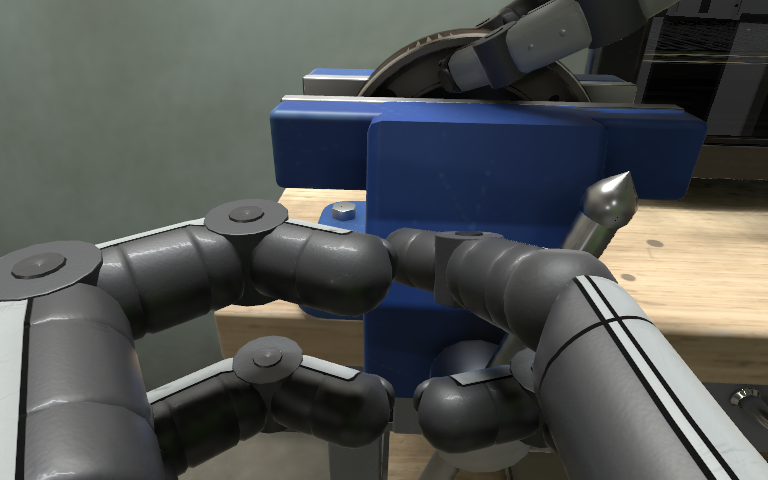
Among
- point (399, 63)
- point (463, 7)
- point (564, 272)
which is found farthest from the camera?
point (463, 7)

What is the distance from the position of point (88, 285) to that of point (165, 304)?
1.2 centimetres

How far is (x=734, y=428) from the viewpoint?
5.1cm

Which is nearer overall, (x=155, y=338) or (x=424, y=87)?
(x=424, y=87)

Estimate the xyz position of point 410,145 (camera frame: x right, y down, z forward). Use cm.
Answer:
(0.8, -2.9, 15.1)

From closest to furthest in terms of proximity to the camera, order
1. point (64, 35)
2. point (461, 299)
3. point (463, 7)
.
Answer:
point (461, 299), point (463, 7), point (64, 35)

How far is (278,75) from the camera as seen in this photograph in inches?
33.07

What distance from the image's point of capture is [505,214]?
6.07 inches

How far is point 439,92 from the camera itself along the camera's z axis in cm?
20.9

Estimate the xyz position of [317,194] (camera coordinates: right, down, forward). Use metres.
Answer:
(-0.056, -0.039, 0.411)

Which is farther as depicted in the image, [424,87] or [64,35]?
[64,35]

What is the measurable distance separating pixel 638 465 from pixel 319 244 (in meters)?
0.057

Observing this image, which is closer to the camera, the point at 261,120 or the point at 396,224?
the point at 396,224

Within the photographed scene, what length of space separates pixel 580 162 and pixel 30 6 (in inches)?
39.06

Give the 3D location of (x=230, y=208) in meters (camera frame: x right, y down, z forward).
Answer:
(-0.031, -0.006, 0.097)

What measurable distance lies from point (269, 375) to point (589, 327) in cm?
7.0

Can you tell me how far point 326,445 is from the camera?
1245mm

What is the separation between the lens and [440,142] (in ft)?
0.493

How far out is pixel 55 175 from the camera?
0.954 m

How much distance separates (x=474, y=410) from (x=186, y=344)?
3.855 feet

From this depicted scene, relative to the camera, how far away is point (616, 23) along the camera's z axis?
0.139 m

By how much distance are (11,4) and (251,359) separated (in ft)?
3.289

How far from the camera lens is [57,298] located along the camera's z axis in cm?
6.9
